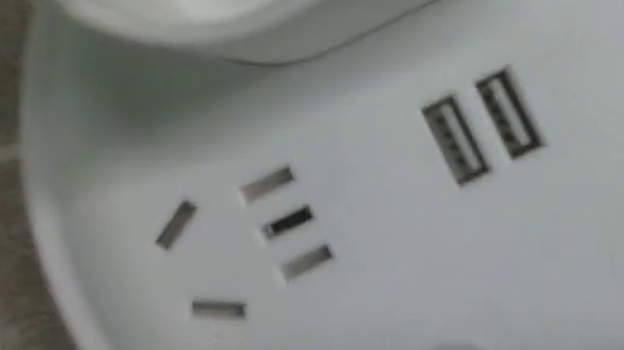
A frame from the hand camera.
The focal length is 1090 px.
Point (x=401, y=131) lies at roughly 15.1 centimetres from the camera.
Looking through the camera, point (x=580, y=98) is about 14.8 centimetres away.
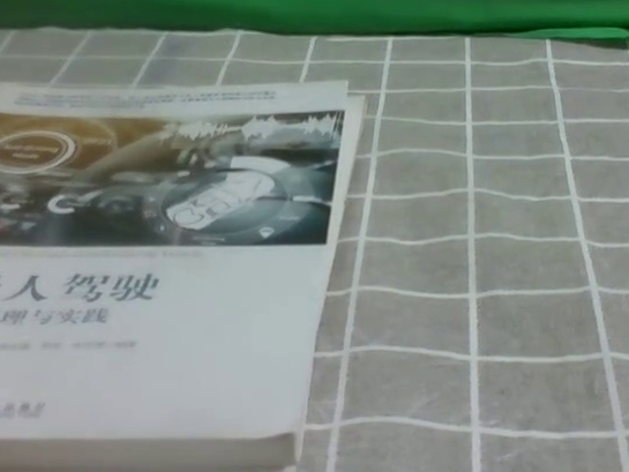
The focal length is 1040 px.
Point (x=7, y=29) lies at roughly 68.8 centimetres from the camera.
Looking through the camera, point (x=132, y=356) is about 35.6 centimetres away.
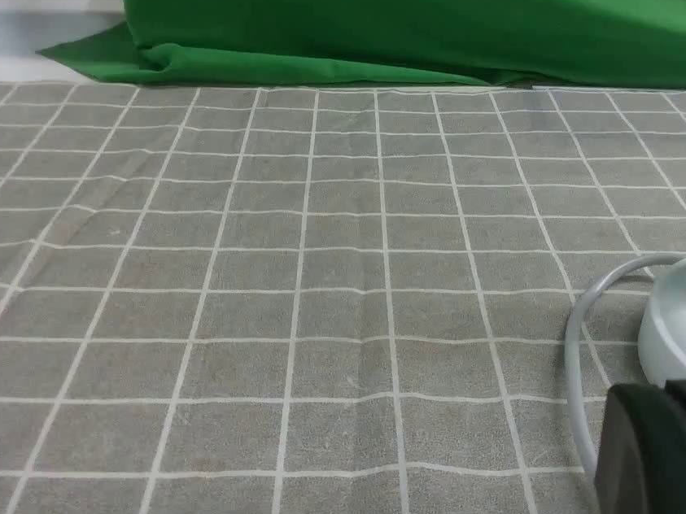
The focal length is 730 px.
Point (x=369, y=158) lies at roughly 51.6 centimetres from the camera.
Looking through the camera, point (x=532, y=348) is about 34.6 centimetres away.
